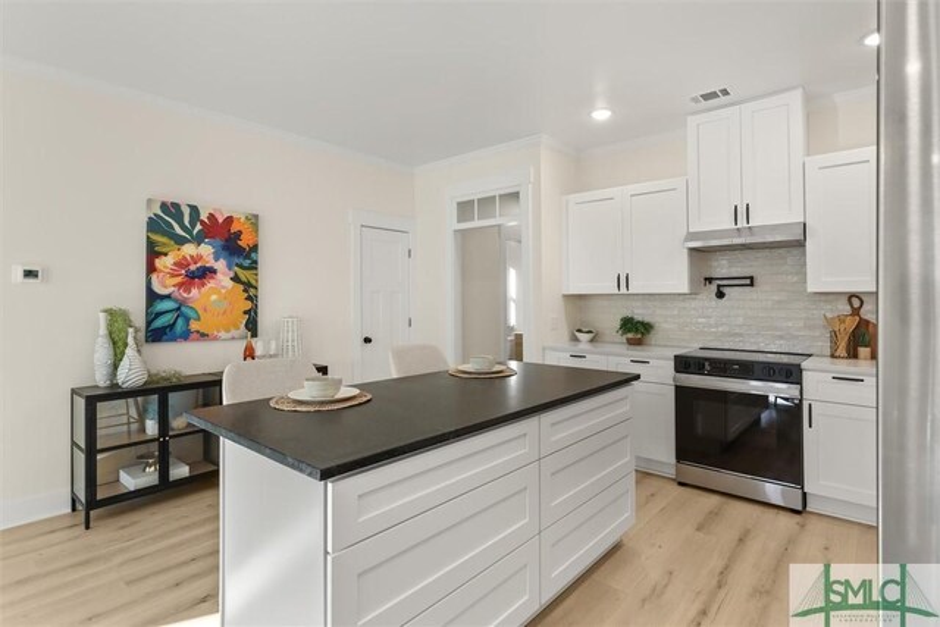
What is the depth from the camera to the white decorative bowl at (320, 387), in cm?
184.3
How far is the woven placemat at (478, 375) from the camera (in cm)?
250.2
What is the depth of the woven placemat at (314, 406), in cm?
181.2
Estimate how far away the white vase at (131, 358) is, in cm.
305.1
